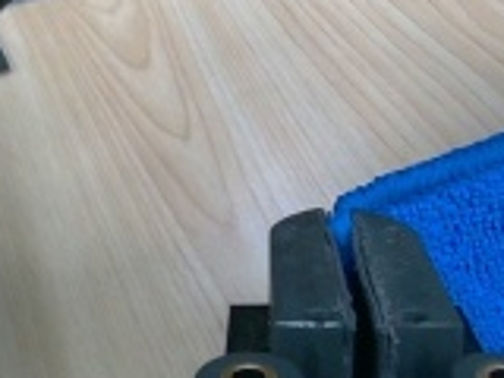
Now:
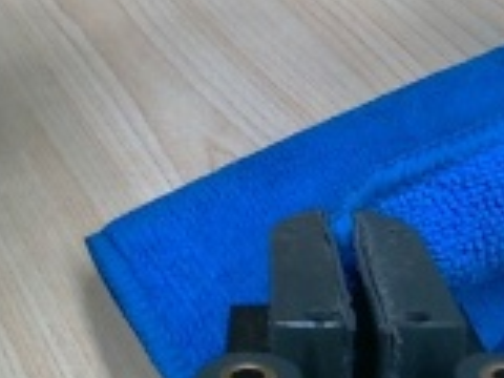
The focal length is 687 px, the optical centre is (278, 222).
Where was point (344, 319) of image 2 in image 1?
on the gripper
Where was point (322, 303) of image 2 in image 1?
on the gripper
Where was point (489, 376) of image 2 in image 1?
on the gripper
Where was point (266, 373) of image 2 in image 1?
on the gripper
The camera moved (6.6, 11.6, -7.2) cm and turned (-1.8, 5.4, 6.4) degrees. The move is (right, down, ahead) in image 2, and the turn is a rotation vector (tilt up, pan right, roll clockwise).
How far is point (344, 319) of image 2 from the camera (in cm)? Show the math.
Match in image 1: it moves with the camera, so can't triangulate
Depth by eye ≈ 7.8 cm
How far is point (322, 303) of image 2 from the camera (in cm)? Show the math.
Match in image 1: it moves with the camera, so can't triangulate
Depth by eye ≈ 8.1 cm
